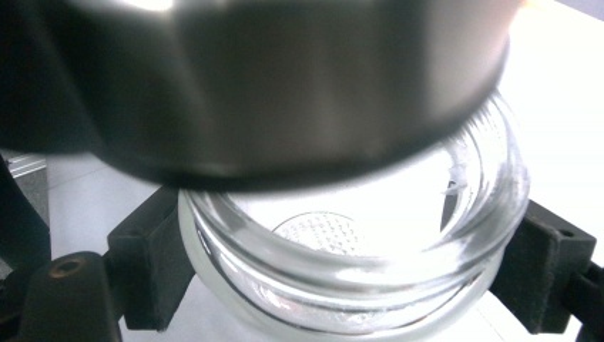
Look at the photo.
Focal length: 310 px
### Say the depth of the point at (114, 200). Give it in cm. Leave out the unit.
21

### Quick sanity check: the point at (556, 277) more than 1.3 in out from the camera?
Yes.

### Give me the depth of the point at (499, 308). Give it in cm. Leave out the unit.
17

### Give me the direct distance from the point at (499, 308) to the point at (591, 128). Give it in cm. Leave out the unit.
18

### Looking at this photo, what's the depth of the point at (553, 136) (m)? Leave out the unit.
0.24

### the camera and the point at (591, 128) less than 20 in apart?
Yes.

